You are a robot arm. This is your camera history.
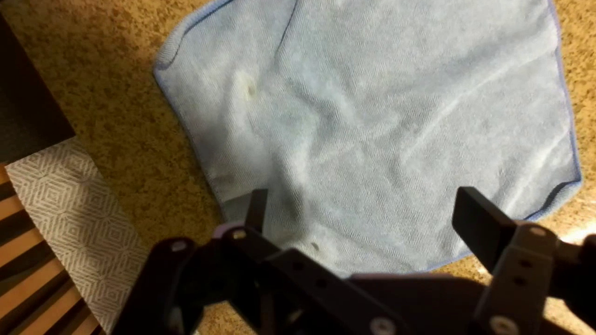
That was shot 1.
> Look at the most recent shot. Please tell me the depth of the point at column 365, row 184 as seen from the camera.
0.383 m
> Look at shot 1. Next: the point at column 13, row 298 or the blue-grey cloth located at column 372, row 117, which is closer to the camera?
the blue-grey cloth located at column 372, row 117
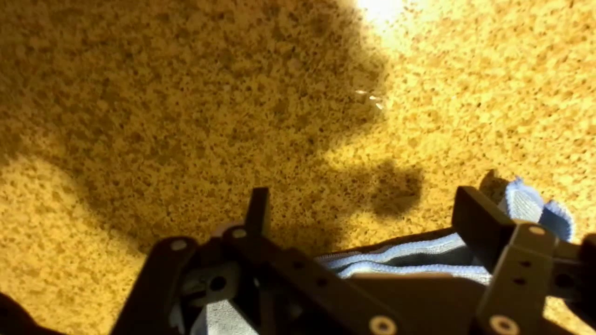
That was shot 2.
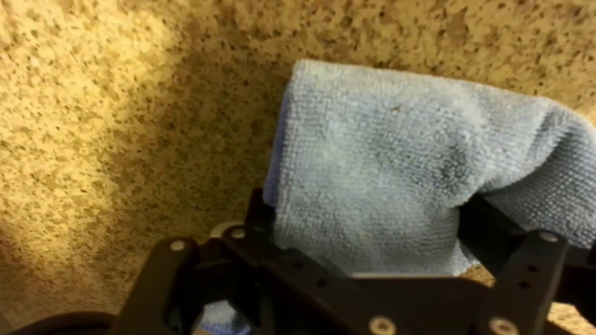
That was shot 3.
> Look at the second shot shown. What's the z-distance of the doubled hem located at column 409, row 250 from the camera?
0.255 m
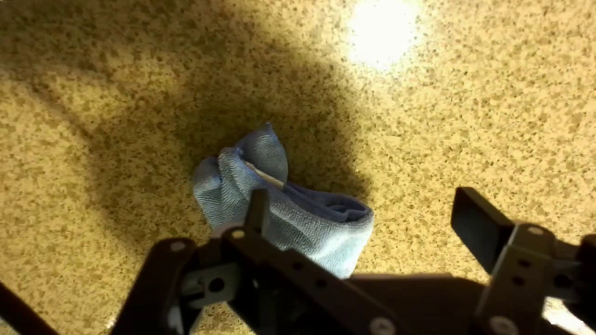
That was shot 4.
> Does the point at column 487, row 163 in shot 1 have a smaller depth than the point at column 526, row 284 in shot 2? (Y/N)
N
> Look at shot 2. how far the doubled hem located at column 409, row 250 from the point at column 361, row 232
0.038 m
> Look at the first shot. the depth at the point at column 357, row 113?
0.360 m
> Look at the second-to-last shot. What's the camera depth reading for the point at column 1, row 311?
0.319 m
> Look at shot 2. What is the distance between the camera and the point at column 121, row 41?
0.220 m
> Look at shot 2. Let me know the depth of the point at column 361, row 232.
0.267 m
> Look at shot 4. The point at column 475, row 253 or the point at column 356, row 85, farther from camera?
the point at column 356, row 85
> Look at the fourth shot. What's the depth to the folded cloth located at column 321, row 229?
0.265 m
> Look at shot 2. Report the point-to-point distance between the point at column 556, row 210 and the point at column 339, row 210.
0.144 m
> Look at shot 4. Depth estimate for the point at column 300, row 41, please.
0.290 m
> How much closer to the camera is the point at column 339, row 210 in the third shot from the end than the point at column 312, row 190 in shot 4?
0.052 m
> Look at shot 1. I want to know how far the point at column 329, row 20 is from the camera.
0.336 m
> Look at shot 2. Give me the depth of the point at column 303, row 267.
0.090 m
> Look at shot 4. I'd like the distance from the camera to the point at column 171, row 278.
0.092 m
